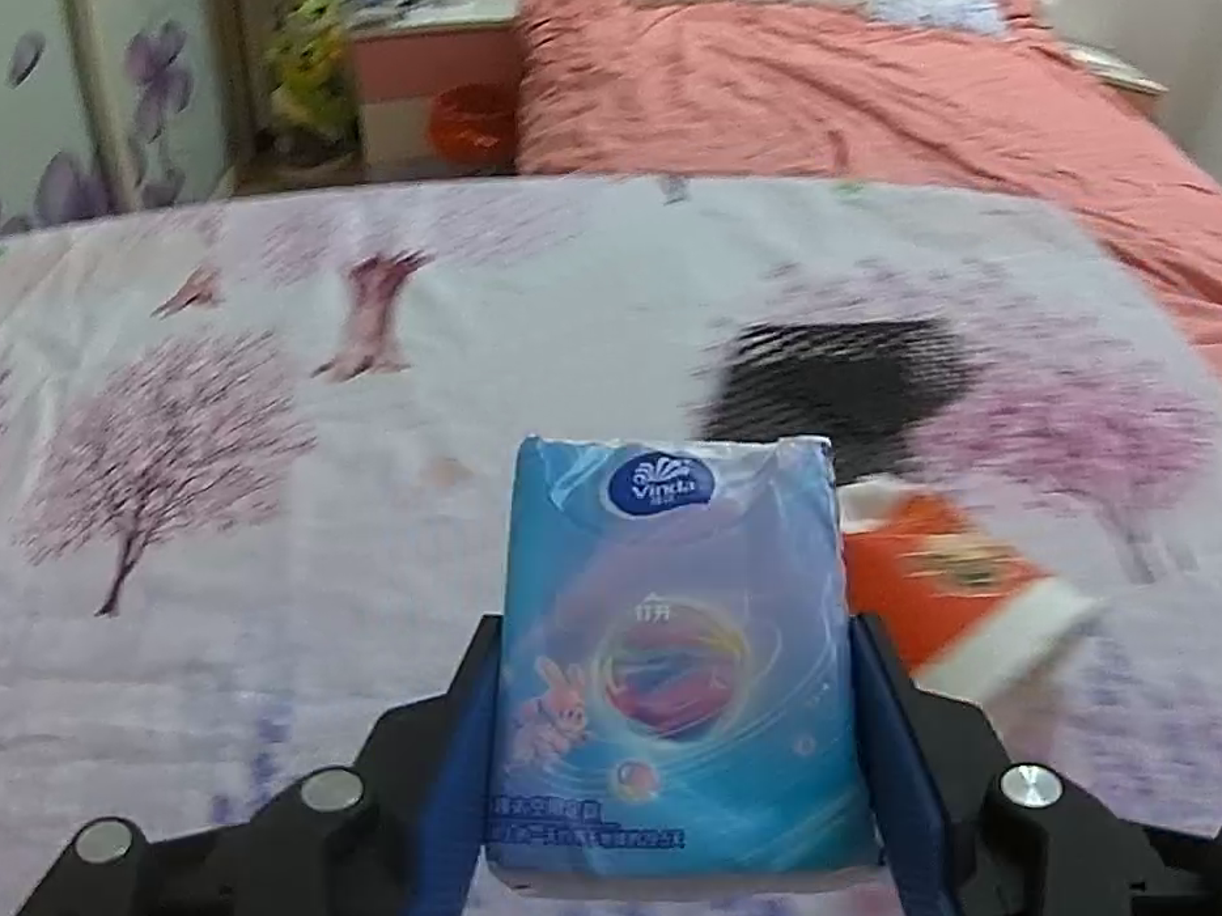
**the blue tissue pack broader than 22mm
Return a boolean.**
True

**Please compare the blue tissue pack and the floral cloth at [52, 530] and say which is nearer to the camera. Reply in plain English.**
Of the blue tissue pack and the floral cloth at [52, 530], the shallower in depth is the blue tissue pack.

